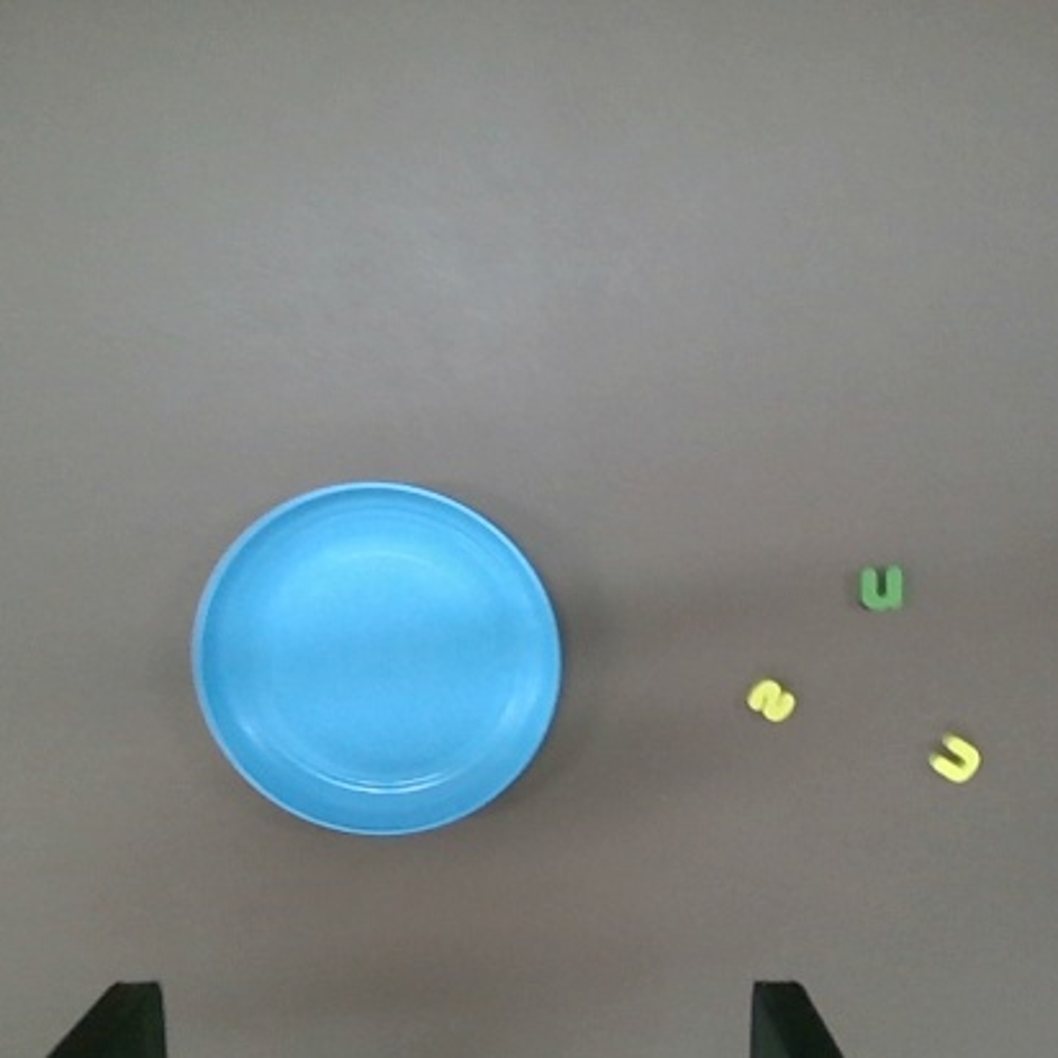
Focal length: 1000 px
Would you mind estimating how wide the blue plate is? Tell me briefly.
Close to 19.8 centimeters.

